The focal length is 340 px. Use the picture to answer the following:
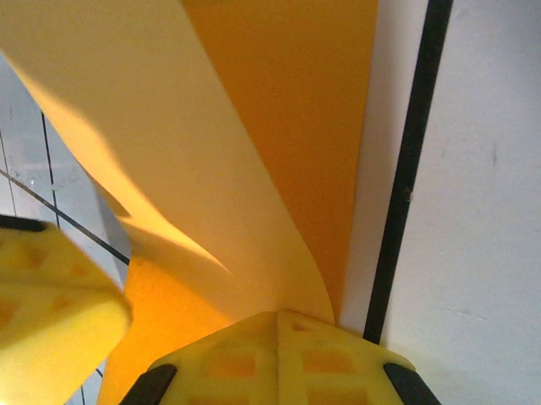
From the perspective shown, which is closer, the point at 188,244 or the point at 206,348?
the point at 206,348

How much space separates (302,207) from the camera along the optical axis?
7.7 centimetres

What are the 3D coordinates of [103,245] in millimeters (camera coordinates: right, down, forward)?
(-83, 20, 165)

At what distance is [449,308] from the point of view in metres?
0.063

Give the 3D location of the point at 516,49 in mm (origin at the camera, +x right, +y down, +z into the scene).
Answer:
(37, -23, 49)

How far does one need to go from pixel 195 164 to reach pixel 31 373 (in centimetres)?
6.6

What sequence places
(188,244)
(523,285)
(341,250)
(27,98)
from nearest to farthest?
1. (523,285)
2. (341,250)
3. (188,244)
4. (27,98)

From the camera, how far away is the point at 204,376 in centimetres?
6.1

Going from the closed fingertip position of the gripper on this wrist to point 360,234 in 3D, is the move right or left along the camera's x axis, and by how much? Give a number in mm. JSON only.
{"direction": "right", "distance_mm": 17}

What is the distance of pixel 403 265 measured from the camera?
0.067 m

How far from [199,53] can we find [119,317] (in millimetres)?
75

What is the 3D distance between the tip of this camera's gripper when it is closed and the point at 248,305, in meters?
0.012

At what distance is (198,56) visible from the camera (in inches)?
3.28

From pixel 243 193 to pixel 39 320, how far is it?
0.192 ft

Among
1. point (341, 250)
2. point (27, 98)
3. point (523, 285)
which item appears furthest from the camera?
point (27, 98)

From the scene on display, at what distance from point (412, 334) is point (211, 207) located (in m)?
0.059

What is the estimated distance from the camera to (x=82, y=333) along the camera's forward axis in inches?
3.41

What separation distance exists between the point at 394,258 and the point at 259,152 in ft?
0.126

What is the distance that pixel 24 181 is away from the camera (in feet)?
0.773

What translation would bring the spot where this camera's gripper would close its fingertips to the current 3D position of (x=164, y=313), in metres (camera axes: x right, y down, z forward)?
(-0.043, 0.007, 0.035)

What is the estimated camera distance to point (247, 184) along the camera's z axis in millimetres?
85

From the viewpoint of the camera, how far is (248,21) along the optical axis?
0.236 ft

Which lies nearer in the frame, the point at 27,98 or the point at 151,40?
the point at 151,40

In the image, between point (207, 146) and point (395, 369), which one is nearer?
point (395, 369)

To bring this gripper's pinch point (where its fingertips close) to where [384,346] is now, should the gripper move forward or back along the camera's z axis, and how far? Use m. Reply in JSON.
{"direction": "back", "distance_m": 0.019}

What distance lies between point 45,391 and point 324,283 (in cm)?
7.6

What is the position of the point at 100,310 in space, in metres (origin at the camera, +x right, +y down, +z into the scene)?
(-0.046, 0.028, 0.089)
